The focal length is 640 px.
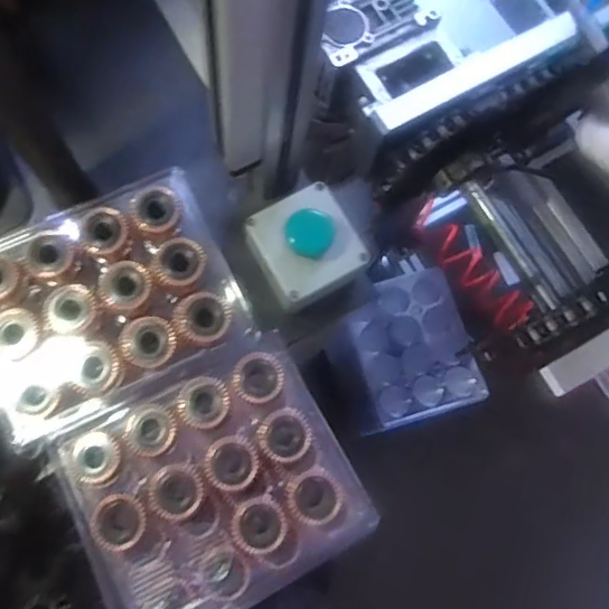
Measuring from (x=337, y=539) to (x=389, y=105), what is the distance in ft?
1.23

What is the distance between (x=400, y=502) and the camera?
59.79 inches

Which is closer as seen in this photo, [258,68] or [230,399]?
[258,68]

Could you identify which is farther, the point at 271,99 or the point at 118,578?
the point at 118,578

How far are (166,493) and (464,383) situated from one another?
535 millimetres

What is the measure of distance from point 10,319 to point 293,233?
0.22 meters

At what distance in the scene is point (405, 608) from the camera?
4.839 feet

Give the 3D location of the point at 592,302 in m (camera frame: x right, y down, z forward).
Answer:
(0.233, -0.003, 0.537)

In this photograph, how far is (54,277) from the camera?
1.554 ft

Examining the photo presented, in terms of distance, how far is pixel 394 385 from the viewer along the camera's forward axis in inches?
35.03

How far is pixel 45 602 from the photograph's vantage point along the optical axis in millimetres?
498

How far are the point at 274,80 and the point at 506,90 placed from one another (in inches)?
10.50

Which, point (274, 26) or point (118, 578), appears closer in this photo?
point (274, 26)

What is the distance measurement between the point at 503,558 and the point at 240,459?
3.684ft

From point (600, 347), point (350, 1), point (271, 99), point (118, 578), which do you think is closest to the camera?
point (271, 99)

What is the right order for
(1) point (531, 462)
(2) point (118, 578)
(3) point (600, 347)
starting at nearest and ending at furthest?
(2) point (118, 578), (3) point (600, 347), (1) point (531, 462)

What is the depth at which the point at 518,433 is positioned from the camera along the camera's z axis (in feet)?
4.57

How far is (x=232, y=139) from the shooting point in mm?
450

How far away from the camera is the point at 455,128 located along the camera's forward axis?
1.849ft

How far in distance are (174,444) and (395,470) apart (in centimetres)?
112.9

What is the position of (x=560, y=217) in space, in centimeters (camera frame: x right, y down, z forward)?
(30.7, -10.8, 78.8)

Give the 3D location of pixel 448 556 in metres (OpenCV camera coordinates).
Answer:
(0.309, 0.548, 1.458)

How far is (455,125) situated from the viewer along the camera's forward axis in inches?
22.13
